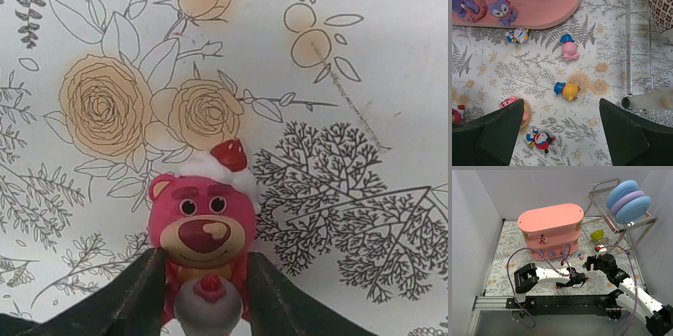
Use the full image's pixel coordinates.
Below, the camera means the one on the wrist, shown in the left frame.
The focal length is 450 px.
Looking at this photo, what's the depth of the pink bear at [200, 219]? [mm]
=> 134 mm.
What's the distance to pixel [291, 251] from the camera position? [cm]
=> 17 cm.
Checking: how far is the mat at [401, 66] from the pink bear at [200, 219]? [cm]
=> 8 cm.
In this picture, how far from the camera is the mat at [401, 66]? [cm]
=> 14 cm.
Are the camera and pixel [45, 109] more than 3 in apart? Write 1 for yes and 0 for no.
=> 1
